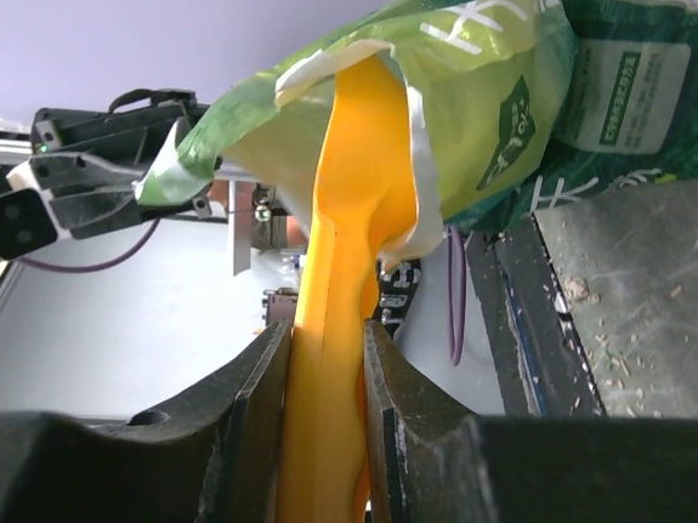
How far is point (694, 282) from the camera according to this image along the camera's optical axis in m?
0.220

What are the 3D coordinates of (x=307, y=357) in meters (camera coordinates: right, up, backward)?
(-0.011, -0.026, -0.131)

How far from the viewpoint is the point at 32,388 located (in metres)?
2.457

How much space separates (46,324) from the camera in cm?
271.9

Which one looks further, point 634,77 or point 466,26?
point 634,77

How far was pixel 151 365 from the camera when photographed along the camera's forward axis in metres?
2.614

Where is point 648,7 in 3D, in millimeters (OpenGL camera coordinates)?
(119, 101, -190)

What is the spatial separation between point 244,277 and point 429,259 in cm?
255.4

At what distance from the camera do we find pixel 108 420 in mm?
2377

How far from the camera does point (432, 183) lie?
0.575 feet

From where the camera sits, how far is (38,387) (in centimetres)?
246.5

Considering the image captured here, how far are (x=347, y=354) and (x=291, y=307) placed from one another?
263.1cm

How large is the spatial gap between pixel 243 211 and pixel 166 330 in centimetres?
200.5

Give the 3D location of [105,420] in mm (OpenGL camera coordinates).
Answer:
(-1240, -808, -2377)

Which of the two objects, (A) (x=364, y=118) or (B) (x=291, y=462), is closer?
(B) (x=291, y=462)

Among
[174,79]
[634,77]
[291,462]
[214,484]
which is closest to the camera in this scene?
[214,484]

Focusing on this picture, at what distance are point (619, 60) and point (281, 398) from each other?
7.49 inches

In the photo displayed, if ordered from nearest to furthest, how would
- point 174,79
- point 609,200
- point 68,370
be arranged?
1. point 609,200
2. point 174,79
3. point 68,370

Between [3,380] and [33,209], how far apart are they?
2782 mm

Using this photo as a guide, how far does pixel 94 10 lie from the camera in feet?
2.150

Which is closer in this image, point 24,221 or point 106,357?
point 24,221

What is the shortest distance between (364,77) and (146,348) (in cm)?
280.2

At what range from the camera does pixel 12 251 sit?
12.07 inches
